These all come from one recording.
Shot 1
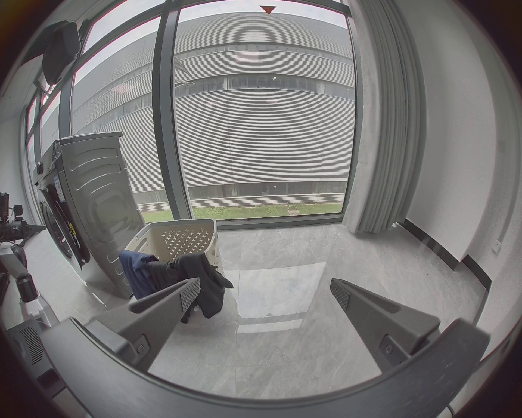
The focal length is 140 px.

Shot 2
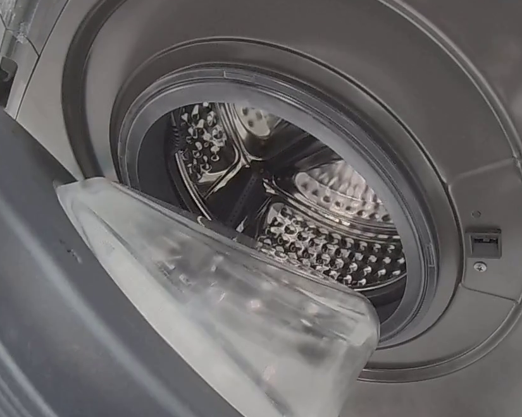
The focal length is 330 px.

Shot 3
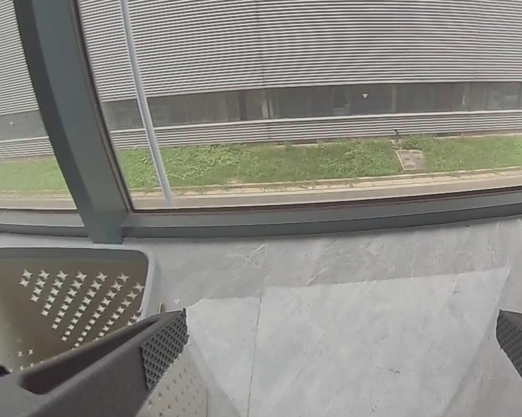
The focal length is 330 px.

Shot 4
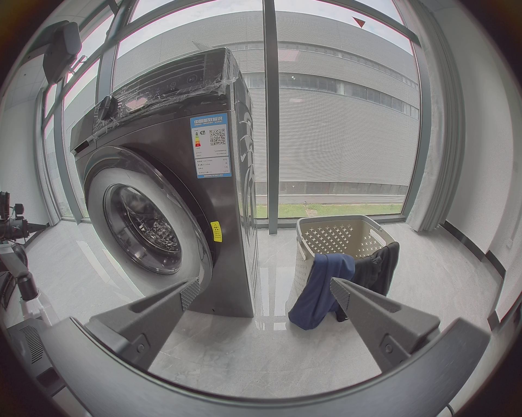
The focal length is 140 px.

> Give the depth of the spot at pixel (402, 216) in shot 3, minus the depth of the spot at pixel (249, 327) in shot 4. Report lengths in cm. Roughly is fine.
46 centimetres
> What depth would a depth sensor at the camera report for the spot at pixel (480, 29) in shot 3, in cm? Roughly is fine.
66 centimetres
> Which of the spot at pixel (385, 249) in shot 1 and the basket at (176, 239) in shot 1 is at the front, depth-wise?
The basket at (176, 239) in shot 1
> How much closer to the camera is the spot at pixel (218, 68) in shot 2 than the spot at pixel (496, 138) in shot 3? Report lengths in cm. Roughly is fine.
63 centimetres
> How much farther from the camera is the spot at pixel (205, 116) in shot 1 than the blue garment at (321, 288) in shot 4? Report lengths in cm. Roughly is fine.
48 centimetres
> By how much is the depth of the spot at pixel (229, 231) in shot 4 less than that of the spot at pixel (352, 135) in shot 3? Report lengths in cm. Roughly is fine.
59 centimetres
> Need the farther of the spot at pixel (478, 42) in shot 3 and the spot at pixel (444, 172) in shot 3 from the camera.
The spot at pixel (444, 172) in shot 3
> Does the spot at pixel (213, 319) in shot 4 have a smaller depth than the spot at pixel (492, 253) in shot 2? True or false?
False
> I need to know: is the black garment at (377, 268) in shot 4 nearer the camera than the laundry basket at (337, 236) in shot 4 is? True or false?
True
